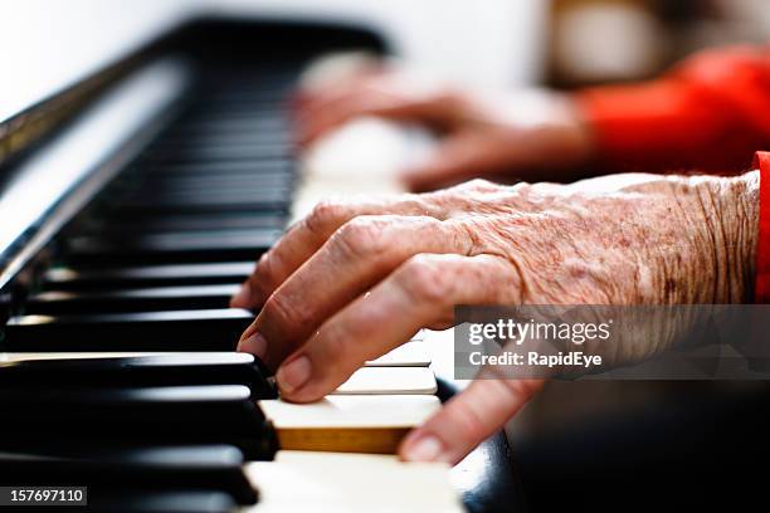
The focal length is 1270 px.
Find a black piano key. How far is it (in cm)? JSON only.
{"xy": [128, 332], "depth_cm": 42.7}
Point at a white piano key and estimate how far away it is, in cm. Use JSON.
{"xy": [351, 411], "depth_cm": 38.1}
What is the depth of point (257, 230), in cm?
52.5
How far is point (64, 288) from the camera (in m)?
0.468
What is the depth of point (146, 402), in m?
0.370
